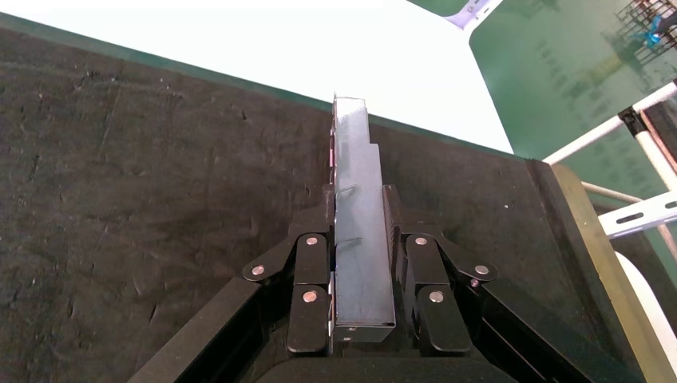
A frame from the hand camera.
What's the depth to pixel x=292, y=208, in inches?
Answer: 7.4 in
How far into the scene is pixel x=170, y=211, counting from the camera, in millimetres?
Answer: 158 mm
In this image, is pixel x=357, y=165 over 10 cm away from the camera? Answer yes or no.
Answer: yes
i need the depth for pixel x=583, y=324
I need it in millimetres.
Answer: 251 mm
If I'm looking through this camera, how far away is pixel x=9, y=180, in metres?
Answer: 0.134 m
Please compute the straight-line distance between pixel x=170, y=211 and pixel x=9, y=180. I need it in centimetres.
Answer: 5.8 cm
